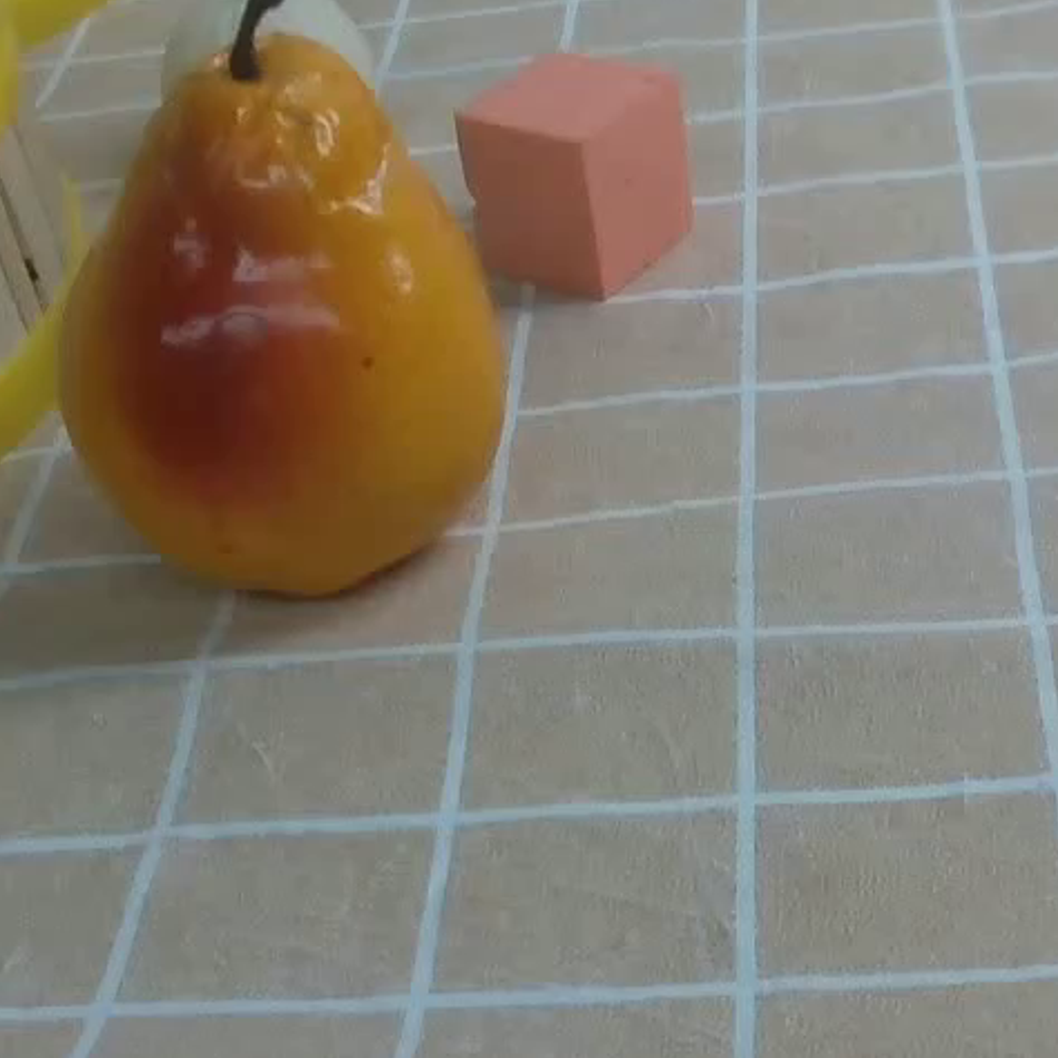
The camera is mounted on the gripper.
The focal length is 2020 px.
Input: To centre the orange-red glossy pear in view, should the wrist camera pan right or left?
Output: left
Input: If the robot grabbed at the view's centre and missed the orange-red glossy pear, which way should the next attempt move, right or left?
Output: left
